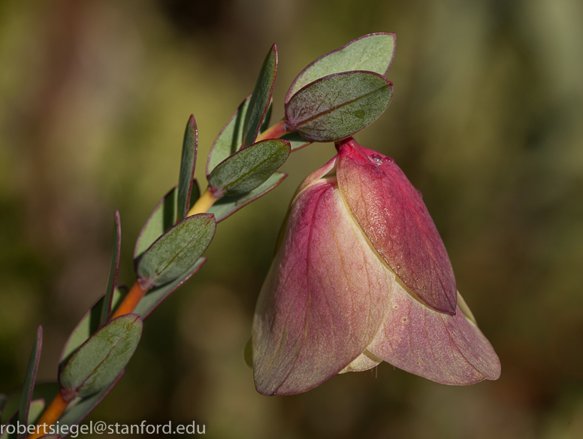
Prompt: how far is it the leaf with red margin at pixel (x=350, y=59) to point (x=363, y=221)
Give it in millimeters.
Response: They're about 29 mm apart.

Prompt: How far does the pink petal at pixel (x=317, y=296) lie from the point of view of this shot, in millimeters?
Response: The pink petal at pixel (x=317, y=296) sits about 99 mm away.

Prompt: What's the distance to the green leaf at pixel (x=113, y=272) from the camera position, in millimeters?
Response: 102 mm from the camera.

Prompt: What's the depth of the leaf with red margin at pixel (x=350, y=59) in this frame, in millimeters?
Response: Close to 103 mm.

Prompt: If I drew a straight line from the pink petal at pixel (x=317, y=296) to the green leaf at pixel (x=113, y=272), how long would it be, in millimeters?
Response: I'd say 36 mm.

